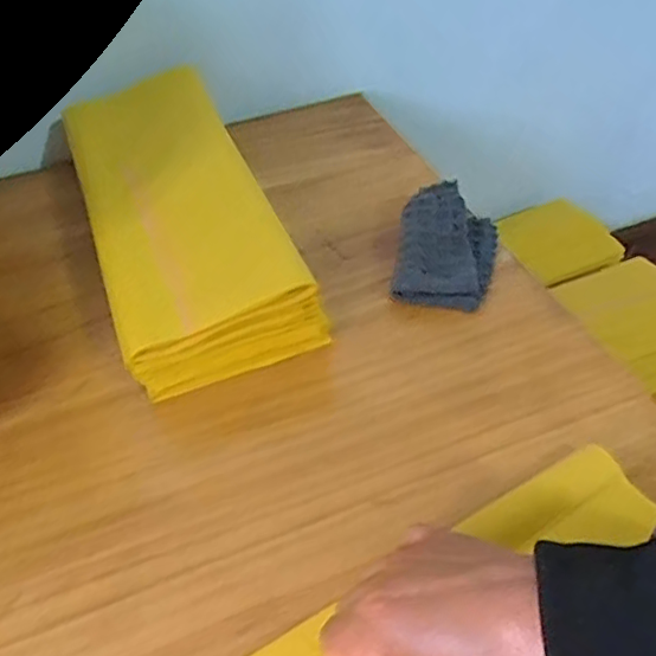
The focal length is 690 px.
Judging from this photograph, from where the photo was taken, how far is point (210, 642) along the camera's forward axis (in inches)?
13.24

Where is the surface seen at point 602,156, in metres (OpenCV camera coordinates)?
(0.472, -0.294, 1.183)

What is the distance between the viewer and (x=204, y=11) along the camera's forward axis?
4.442 ft

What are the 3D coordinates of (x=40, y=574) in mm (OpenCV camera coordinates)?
(-154, 132, 368)

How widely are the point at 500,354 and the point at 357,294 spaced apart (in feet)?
0.384

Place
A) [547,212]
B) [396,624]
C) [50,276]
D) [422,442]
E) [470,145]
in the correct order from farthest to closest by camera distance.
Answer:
[470,145]
[547,212]
[50,276]
[422,442]
[396,624]

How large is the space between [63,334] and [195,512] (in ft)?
0.599

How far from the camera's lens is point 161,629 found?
343 mm

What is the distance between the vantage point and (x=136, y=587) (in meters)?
0.360

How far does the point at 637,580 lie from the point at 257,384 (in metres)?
0.265

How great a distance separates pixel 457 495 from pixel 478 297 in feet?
0.517

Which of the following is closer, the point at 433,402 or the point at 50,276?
the point at 433,402

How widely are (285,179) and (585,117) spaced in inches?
29.31

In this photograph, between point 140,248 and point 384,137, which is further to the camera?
point 384,137

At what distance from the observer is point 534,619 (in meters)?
0.246

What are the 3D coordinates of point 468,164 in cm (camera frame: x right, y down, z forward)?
(28.8, -33.6, 141.1)

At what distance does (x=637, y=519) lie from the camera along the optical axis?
13.87 inches

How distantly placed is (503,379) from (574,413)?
0.048m

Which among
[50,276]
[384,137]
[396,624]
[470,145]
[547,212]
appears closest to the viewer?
[396,624]

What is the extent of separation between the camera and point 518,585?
0.842 feet

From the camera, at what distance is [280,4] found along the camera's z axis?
4.359 feet

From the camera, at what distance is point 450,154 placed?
1409 millimetres

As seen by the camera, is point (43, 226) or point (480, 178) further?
point (480, 178)
